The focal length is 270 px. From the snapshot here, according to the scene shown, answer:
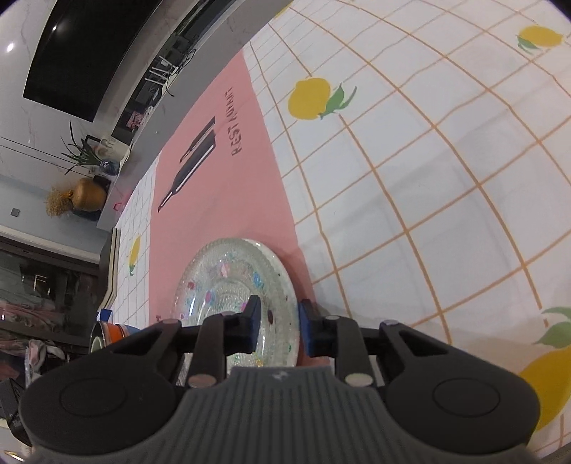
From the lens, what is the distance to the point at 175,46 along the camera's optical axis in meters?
1.275

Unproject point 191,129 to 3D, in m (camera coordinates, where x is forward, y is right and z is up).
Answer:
(0.420, -0.158, 0.193)

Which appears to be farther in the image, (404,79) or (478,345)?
(404,79)

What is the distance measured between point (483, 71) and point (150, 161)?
2.021m

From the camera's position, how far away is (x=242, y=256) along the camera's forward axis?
0.188 metres

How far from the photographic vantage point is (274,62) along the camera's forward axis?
0.931ft

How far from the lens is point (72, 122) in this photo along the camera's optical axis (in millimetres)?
1423

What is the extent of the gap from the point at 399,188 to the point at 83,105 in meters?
2.081

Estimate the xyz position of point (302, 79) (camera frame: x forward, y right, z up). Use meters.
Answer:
(0.233, 0.021, 0.161)

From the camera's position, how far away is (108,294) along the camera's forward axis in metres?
0.533

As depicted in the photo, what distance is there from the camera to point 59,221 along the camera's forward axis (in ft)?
6.378

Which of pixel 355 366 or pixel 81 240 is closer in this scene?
pixel 355 366

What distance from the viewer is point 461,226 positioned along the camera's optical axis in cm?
11.2

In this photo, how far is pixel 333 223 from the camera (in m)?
0.170

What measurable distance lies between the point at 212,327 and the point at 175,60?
1860mm

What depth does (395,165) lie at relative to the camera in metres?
0.147

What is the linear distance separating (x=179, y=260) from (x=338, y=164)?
0.227 m

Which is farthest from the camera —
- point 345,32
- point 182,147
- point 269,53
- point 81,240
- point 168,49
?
point 81,240

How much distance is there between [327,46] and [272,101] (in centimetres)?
8.6

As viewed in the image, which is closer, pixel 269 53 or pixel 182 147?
pixel 269 53

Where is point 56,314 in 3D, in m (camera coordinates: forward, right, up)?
(1.966, -2.341, -0.776)

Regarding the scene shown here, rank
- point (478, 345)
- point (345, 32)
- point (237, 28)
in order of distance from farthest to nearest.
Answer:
point (237, 28), point (345, 32), point (478, 345)

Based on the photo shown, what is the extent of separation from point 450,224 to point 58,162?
8.624ft
